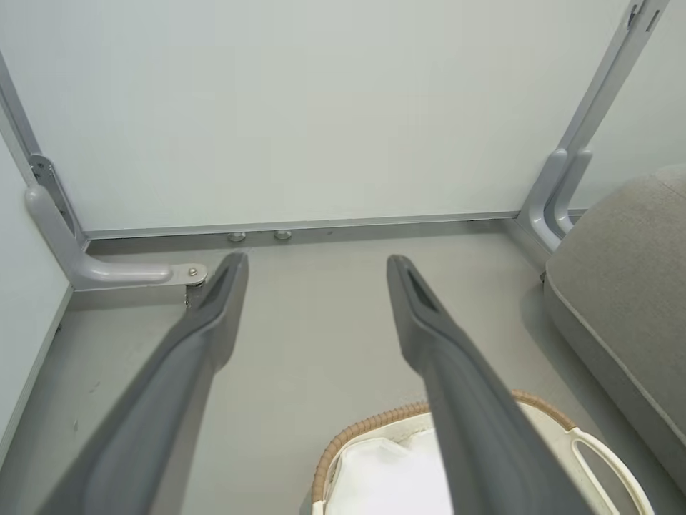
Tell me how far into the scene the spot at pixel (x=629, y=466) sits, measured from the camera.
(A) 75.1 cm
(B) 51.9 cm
B
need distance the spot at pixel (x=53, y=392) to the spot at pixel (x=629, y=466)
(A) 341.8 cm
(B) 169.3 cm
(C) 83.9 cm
C
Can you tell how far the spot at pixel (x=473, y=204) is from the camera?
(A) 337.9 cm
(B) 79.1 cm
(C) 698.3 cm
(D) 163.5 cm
B
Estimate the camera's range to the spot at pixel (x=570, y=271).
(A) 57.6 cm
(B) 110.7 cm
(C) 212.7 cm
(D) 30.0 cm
A
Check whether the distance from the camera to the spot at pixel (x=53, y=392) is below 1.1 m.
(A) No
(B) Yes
B
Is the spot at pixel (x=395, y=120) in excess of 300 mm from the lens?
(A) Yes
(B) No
A
